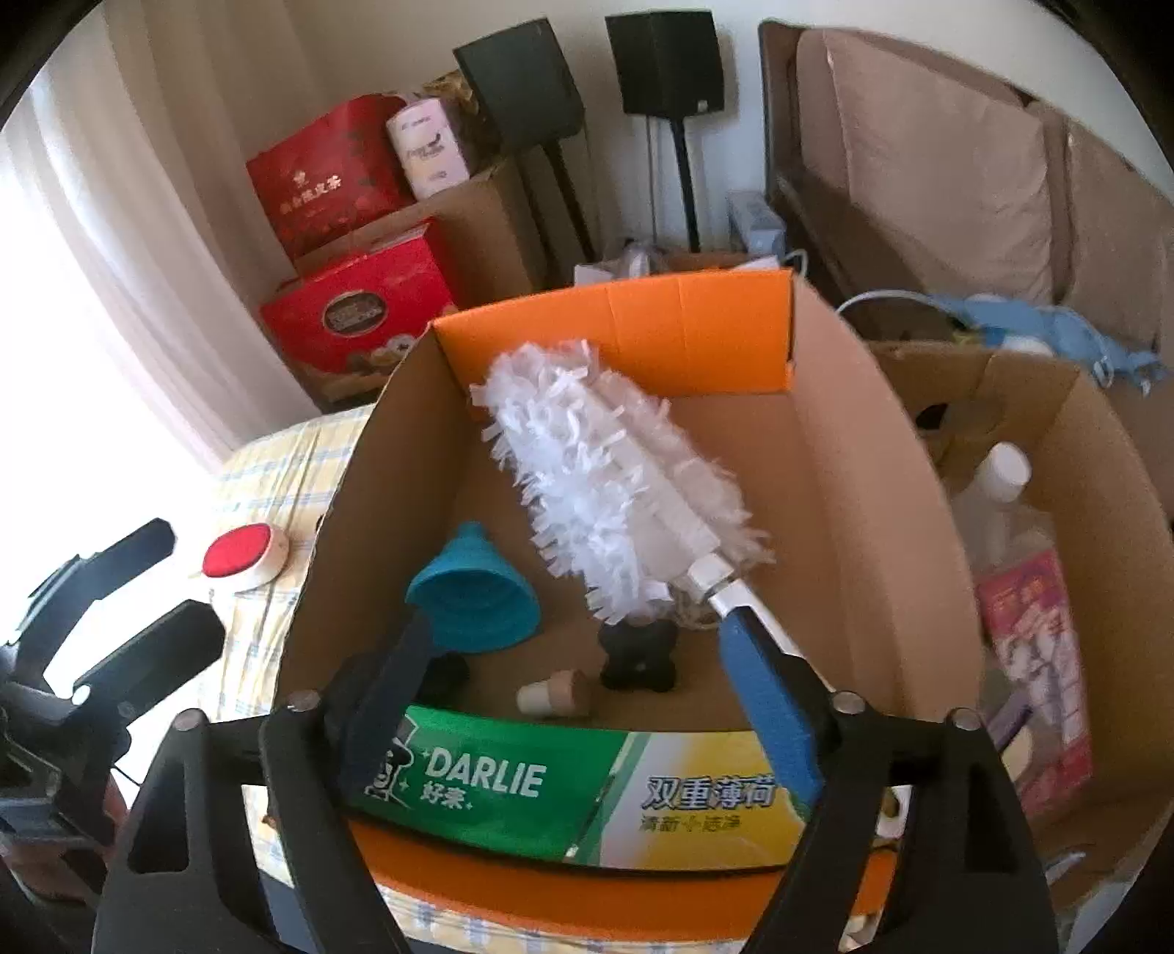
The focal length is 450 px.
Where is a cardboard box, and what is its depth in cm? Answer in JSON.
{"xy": [866, 456], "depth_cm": 18.4}
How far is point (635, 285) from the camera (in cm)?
24.6
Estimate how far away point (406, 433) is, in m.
0.255
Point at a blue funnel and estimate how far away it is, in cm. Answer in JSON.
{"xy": [476, 606], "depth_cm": 23.4}
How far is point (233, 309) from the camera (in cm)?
45.5
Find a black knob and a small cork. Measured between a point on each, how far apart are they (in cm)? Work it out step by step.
Black knob: at (637, 656), depth ≈ 19.2 cm
Small cork: at (551, 692), depth ≈ 19.2 cm
Offset in the image plane ≈ 4.3 cm
Depth offset = 19.2 - 19.2 = 0.0 cm
Distance = √(offset in the image plane² + depth offset²) = √(4.3² + 0.0²) = 4.3 cm
